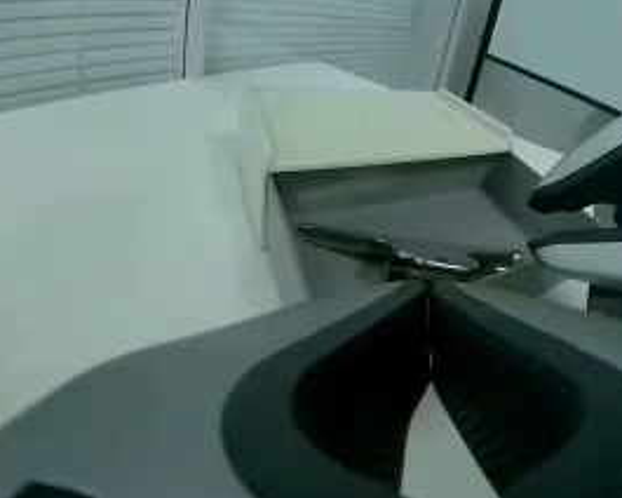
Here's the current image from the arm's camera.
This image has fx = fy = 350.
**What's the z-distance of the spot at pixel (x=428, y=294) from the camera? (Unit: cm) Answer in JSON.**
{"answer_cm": 11.1}

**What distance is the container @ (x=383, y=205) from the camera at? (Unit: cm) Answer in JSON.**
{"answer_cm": 31.8}

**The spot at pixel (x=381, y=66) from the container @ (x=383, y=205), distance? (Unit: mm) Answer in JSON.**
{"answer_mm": 806}

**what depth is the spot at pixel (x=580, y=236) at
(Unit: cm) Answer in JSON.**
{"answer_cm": 13.8}

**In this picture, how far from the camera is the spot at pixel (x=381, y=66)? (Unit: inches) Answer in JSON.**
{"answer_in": 37.2}

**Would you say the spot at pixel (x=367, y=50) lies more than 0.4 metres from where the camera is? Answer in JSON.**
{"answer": true}

